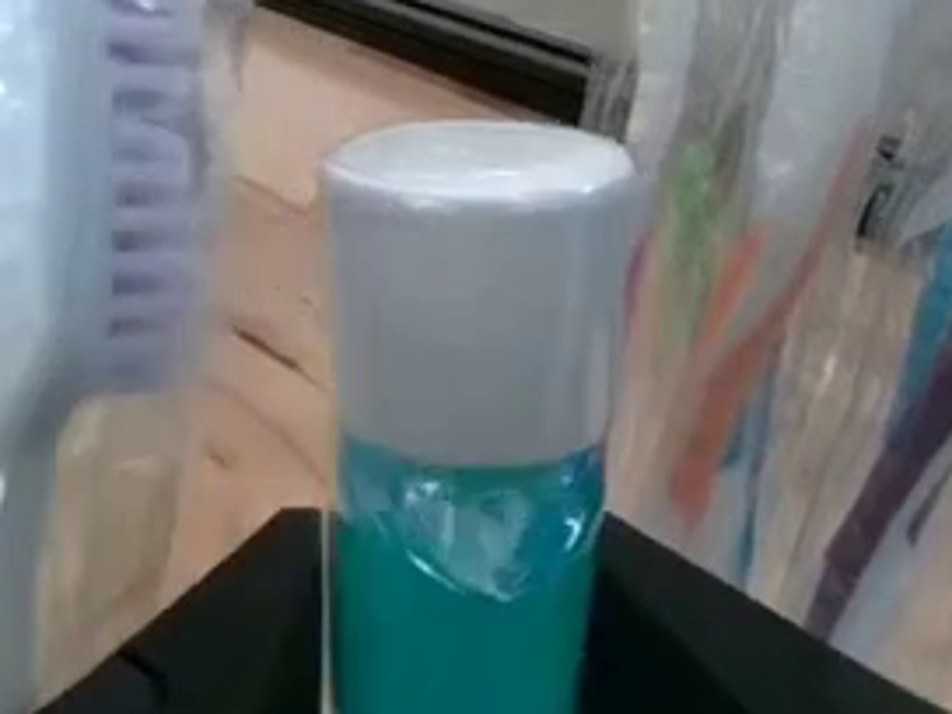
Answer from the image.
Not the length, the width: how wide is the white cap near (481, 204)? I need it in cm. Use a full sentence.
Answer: Measured across, the white cap near (481, 204) comes to 2.0 centimetres.
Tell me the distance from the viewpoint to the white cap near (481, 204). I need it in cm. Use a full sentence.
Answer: From the lens, the white cap near (481, 204) is about 7.4 centimetres away.
